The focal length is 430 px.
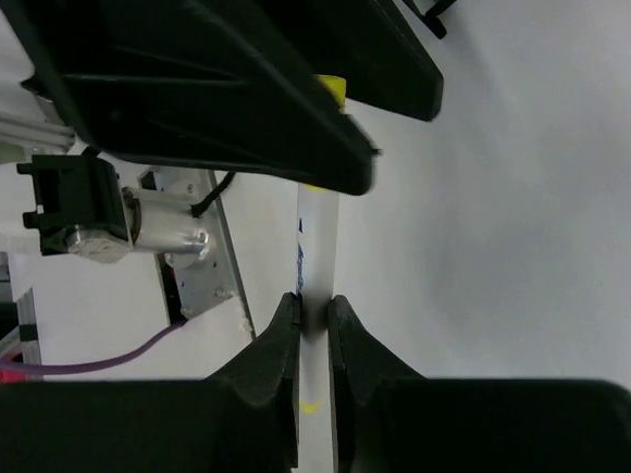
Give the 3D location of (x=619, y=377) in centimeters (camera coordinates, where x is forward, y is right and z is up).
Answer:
(23.9, 17.5, -8.1)

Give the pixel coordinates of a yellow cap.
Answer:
(332, 86)

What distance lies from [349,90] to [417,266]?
211mm

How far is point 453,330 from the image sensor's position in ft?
0.99

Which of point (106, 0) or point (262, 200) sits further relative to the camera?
point (262, 200)

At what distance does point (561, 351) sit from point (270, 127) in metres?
0.24

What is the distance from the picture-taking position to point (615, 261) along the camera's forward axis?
9.58 inches

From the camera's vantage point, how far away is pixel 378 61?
0.12m

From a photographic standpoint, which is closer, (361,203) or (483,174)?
(483,174)

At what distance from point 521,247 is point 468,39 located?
154 millimetres

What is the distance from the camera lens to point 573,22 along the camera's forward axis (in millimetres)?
264

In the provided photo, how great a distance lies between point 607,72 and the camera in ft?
0.82

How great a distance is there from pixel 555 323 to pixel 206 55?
25.6cm

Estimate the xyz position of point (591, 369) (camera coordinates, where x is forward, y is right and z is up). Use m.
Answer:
(0.248, 0.164, -0.079)

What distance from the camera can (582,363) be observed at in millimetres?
250

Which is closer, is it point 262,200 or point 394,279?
point 394,279

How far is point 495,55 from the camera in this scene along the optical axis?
29.2cm

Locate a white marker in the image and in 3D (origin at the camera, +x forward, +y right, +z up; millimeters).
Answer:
[319,248], at (135, 1, -4)

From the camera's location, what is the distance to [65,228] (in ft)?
1.14
